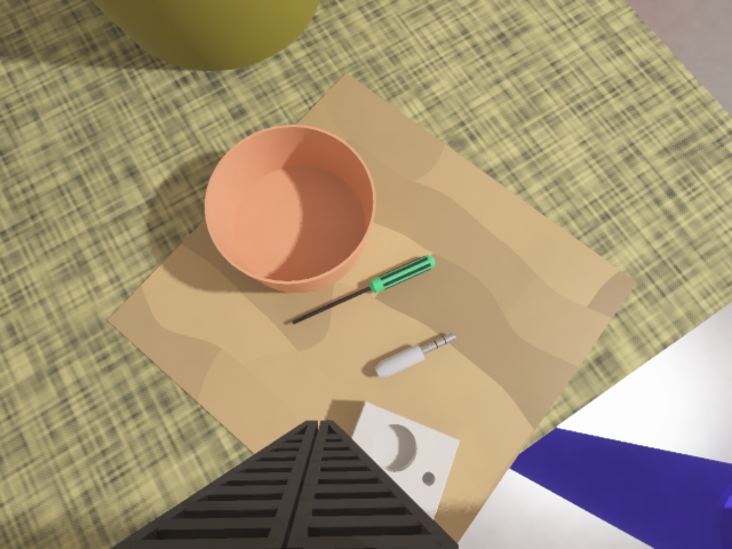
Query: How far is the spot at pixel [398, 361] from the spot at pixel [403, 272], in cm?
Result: 7.0
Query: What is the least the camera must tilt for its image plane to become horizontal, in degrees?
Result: 14
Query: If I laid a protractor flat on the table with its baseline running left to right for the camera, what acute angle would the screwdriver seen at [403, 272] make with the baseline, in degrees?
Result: 25
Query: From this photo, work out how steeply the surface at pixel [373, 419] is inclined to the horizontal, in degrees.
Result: 0
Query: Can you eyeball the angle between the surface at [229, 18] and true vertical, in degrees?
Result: 9
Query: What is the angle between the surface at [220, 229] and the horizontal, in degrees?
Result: 85
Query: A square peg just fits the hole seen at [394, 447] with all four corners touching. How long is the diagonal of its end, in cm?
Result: 3.2
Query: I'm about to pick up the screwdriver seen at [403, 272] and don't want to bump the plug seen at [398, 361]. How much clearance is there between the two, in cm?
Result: 5.0
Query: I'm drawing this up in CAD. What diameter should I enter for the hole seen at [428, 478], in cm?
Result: 0.9
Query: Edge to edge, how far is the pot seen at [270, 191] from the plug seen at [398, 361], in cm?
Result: 7.3
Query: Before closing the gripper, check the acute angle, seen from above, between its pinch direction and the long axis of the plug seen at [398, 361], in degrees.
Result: 24
